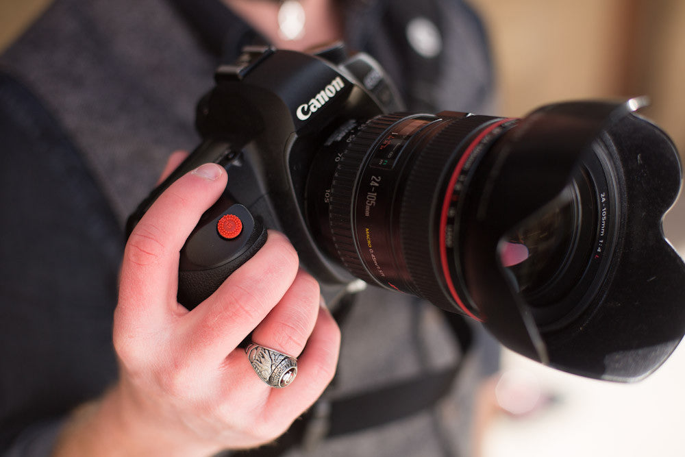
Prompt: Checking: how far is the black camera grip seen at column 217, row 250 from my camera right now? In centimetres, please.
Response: 31.5

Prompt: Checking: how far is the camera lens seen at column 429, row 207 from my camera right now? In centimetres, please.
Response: 30.4

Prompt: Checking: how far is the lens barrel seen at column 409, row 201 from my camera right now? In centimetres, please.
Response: 31.2

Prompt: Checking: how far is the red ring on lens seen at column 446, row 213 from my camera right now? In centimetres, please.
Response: 30.0

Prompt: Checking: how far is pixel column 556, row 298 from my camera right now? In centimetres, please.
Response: 33.6

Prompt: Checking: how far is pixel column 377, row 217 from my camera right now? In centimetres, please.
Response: 32.5

